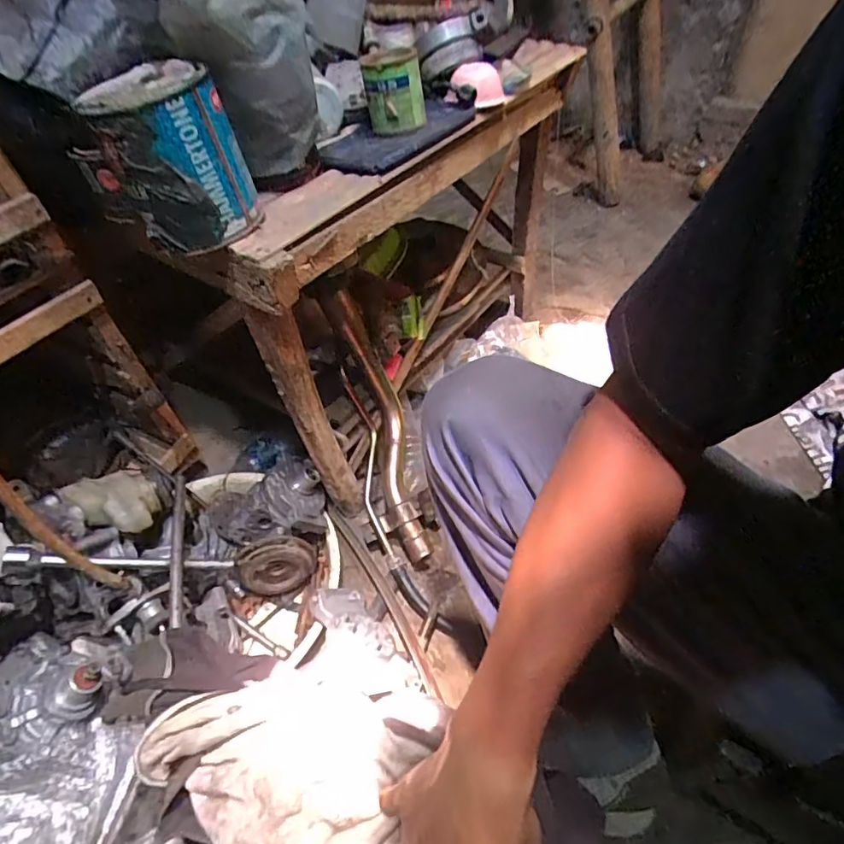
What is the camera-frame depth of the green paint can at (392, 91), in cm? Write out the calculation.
Edges: (386, 50), (400, 134)
Real span parallel to the image plane ≈ 9.9 cm
Span in the image = sqrt((400 - 386)^2 + (134 - 50)^2) = 85 px
Focal length ≈ 530 px
Depth = focal length * real span / span in the image = 530 * 9.9 / 85 = 61.7 cm
